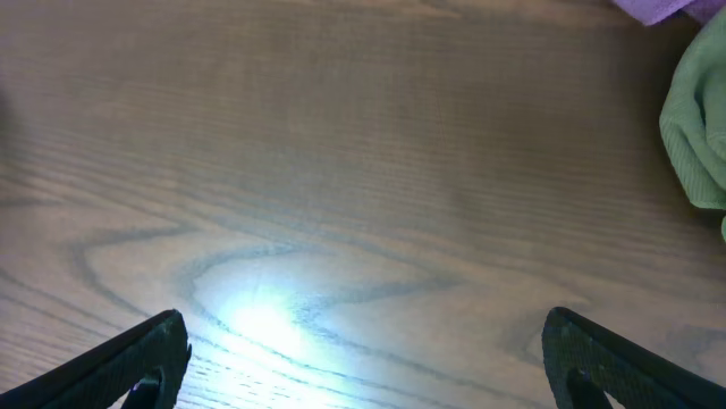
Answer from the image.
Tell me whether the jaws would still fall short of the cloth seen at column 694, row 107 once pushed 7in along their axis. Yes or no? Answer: No
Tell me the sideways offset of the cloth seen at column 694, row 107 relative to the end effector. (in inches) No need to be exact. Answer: Measured sideways from the fingers, the position of the cloth seen at column 694, row 107 is 8in right.
